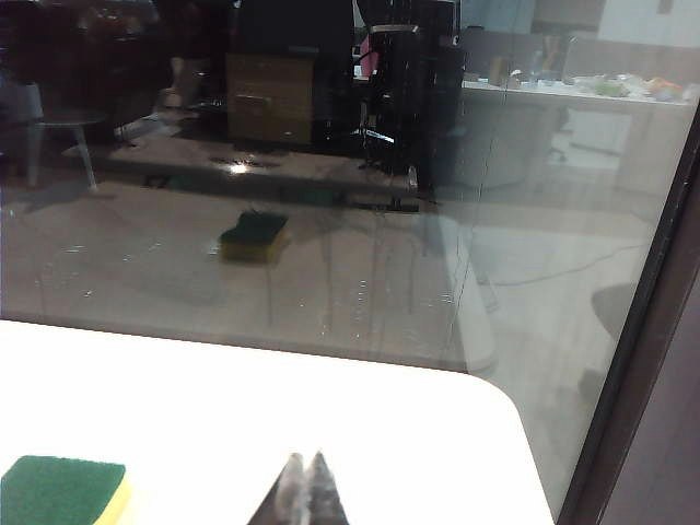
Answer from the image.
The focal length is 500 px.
how far left-right is the sponge located at x=47, y=491 relative to the hand
Measure in meters. No need to be exact. Return JSON. Count right as positive. -> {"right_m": -0.17}
i need the depth for the sponge located at x=47, y=491
Measure in meters. No need to be exact. Return JSON. -> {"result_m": 0.29}
In camera terms, does the TCP go up or down to point at the sponge located at x=47, y=491? Return JSON. -> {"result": "down"}
